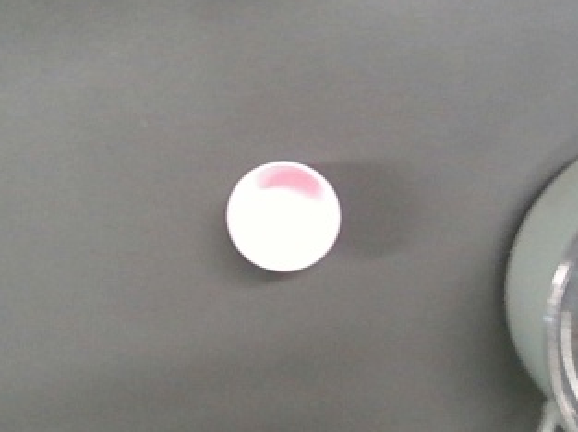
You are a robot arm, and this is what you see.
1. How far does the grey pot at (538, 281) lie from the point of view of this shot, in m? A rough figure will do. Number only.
0.49
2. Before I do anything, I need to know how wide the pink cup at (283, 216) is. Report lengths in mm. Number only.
86
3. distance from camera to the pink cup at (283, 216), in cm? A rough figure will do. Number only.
55
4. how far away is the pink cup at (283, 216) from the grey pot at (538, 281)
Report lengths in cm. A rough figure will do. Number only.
19
